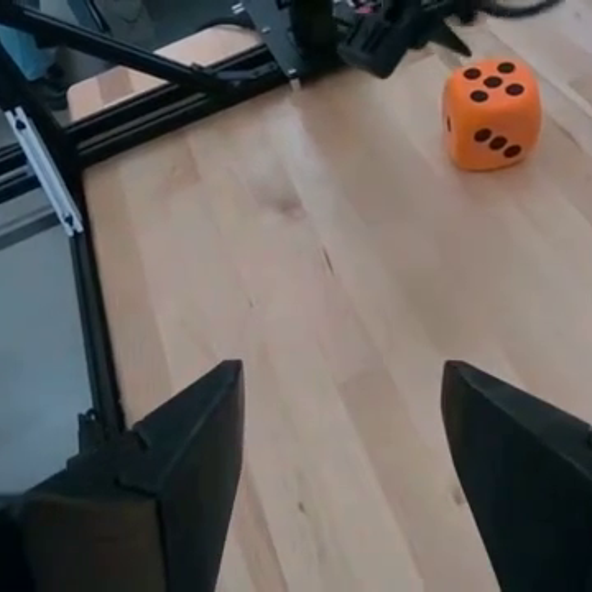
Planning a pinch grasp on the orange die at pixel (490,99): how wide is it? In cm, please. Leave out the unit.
8.6
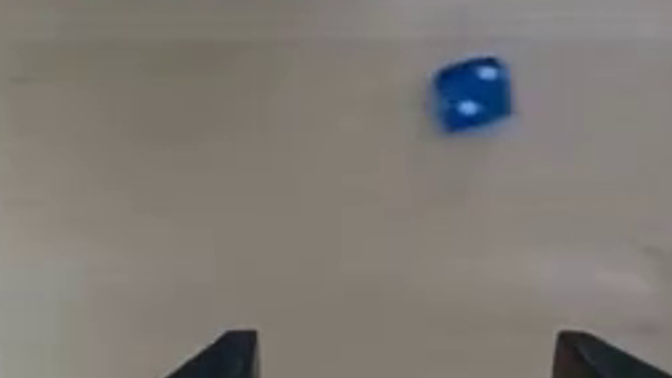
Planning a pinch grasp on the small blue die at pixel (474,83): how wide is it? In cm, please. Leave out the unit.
1.6
